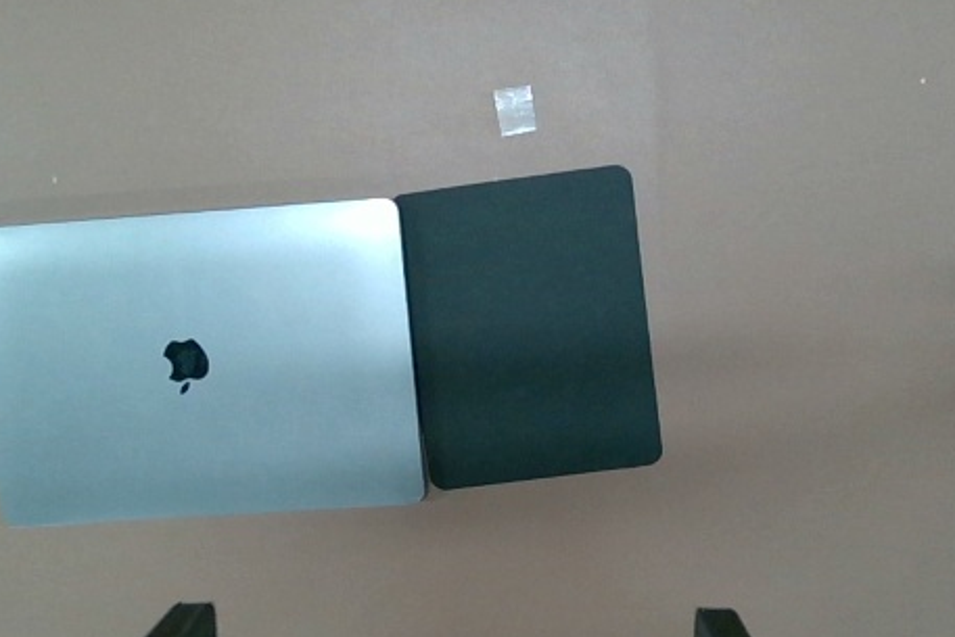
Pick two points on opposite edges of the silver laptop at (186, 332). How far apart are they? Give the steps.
Actual span ≈ 20.3 cm
Opposite edges: (178, 216), (200, 511)
Span in pixels = √((200 - 178)² + (511 - 216)²) = 296 px
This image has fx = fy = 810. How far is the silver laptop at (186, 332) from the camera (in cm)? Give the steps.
Distance = focal length × actual span / span in pixels = 810 × 20.3 / 296 = 55.6 cm
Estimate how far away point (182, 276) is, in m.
0.534
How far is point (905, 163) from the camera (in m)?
0.529
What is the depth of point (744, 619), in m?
0.580
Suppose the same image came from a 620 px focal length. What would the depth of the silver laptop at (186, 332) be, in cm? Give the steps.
Distance = focal length × actual span / span in pixels = 620 × 20.3 / 296 = 42.5 cm
